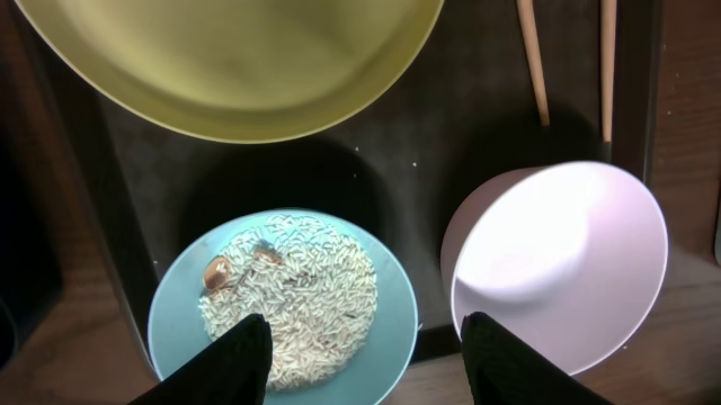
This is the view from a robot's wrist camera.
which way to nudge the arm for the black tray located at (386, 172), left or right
Right
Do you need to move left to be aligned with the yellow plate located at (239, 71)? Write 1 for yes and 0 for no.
1
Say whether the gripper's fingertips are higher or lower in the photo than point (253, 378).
Higher
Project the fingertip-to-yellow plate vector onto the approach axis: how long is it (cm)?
11.3 centimetres
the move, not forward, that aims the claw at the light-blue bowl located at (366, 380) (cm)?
0.3 centimetres to the right, 9.5 centimetres down
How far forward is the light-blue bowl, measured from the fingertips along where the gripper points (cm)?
6.0 centimetres
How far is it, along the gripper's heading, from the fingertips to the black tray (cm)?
11.7 centimetres
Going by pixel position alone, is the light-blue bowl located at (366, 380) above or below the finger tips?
Below
